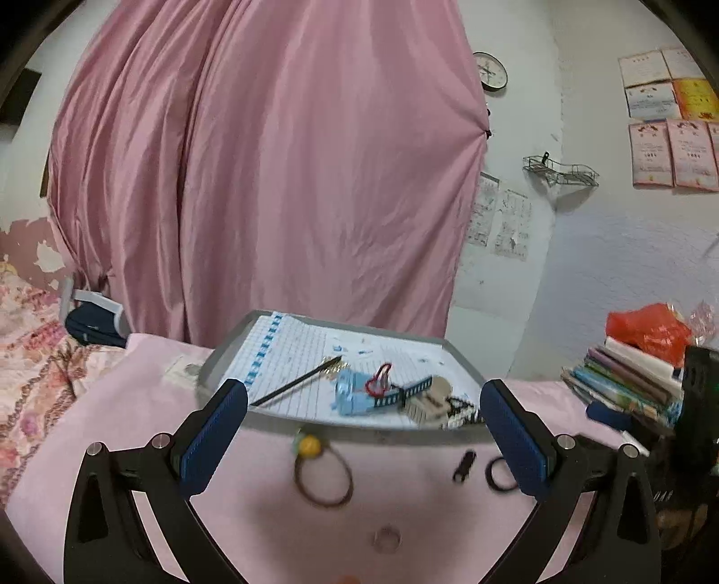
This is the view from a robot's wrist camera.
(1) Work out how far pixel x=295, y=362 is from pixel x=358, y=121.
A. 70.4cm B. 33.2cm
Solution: A
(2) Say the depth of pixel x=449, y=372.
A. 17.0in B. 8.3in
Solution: A
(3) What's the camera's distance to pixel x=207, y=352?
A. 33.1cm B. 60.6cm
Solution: A
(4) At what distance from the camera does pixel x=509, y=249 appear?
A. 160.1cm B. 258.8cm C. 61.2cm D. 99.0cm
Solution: D
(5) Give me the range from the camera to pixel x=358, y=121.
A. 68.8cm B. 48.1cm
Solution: A
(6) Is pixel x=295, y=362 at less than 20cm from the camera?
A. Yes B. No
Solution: B
